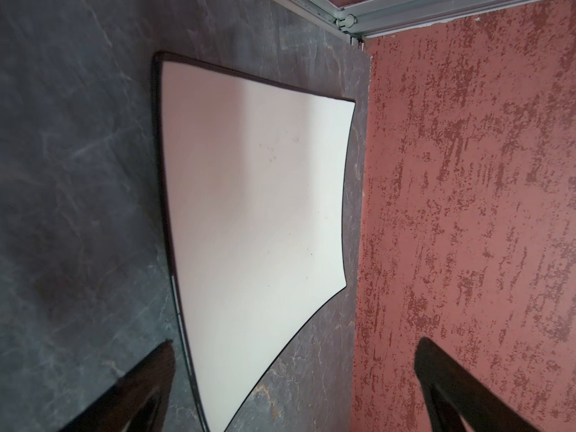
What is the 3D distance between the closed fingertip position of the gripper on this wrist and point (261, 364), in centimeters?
12.8

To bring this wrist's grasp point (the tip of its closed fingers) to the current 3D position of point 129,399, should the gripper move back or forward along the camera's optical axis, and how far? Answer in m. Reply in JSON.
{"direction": "back", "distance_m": 0.023}

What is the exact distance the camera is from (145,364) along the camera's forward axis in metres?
0.08

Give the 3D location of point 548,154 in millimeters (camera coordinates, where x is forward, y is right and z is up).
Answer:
(280, 311, 68)

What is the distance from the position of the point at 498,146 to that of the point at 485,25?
0.14 m

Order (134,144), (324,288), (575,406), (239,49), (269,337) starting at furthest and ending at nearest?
1. (575,406)
2. (324,288)
3. (269,337)
4. (239,49)
5. (134,144)

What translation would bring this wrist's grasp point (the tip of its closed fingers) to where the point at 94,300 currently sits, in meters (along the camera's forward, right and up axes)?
(0.020, -0.091, 0.014)

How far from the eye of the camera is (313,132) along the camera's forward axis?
223 millimetres

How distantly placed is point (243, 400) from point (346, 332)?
0.30m

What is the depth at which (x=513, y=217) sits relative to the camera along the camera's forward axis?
315 mm

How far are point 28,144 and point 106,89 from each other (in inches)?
1.37

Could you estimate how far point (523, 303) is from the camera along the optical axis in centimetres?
33.3

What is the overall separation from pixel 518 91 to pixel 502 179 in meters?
0.10

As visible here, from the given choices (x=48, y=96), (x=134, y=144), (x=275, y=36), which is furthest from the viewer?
(x=275, y=36)

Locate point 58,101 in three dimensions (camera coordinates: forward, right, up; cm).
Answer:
(9.5, -8.7, 4.1)

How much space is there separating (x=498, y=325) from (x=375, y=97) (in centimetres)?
37.6

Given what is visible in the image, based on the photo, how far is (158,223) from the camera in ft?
0.43

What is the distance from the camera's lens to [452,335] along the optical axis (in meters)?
0.41

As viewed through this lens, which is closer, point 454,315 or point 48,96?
point 48,96

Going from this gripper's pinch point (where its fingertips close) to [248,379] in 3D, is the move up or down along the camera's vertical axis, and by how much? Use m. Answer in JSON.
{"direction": "down", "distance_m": 0.068}

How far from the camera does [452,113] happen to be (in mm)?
324

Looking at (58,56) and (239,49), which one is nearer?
(58,56)

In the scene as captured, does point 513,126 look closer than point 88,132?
No

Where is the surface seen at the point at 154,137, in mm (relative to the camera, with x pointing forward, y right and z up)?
(124, -67, 37)

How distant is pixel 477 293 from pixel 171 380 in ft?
1.43

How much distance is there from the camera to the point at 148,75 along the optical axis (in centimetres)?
11.8

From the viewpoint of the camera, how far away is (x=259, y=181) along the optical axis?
0.568ft
